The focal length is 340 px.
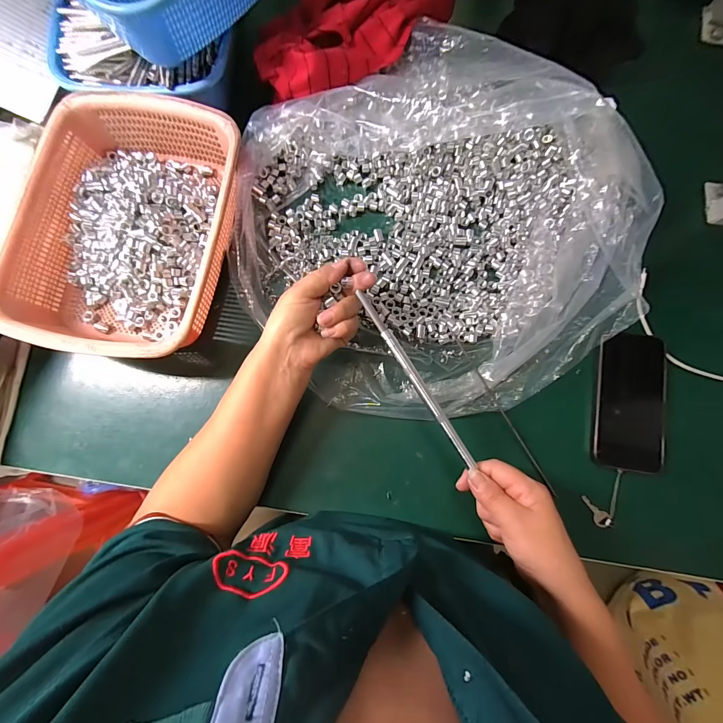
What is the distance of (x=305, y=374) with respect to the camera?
1.111 ft

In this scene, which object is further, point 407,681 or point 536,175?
point 536,175

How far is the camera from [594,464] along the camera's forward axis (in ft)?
1.267

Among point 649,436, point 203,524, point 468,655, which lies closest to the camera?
point 468,655

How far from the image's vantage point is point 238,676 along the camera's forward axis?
137mm

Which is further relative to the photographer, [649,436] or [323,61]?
[649,436]

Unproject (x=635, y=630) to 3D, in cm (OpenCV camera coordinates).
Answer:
(69.6, 68.5, 85.3)

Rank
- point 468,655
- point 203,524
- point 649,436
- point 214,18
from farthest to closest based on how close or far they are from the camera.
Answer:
point 649,436, point 214,18, point 203,524, point 468,655

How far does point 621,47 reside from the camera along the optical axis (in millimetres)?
429

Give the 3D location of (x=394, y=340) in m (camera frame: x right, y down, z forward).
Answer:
(0.033, -0.021, 0.332)

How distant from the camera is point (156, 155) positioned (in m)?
0.431

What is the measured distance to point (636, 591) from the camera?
91.4cm

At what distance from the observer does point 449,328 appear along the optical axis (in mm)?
406

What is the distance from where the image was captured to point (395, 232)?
1.413 ft

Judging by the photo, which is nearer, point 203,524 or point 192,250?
point 203,524

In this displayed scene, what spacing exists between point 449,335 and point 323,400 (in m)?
0.171

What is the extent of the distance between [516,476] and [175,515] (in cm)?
31.6

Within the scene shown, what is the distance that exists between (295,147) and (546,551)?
0.516 metres

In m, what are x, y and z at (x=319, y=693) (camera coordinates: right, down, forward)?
(-0.019, 0.146, 0.148)

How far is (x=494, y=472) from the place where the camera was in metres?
0.328

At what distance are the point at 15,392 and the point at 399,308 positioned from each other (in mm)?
463

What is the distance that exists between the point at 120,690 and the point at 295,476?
24.4 cm

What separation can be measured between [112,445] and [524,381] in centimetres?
48.4
